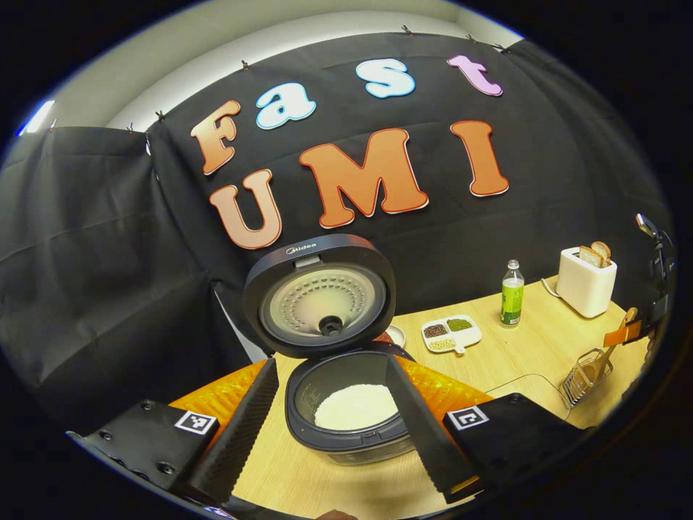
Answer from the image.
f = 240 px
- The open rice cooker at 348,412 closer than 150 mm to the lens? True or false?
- False
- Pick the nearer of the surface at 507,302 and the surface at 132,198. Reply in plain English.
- the surface at 507,302
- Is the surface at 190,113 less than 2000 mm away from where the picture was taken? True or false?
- True
